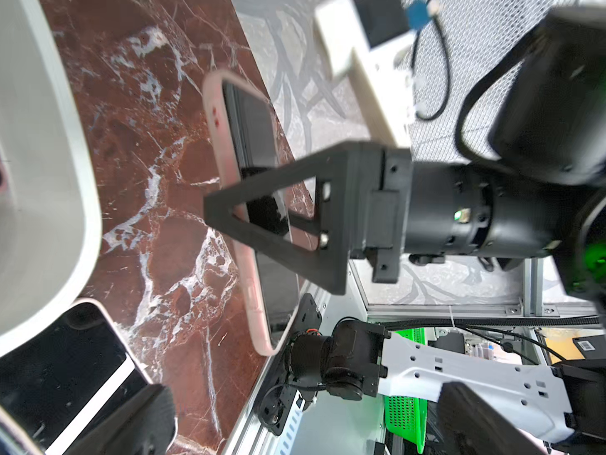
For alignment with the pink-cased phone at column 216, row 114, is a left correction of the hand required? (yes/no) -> Yes
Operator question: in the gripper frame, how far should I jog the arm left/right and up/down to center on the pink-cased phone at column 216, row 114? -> Left 4.4cm, up 7.7cm
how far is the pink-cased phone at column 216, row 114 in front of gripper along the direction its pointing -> 9.0cm
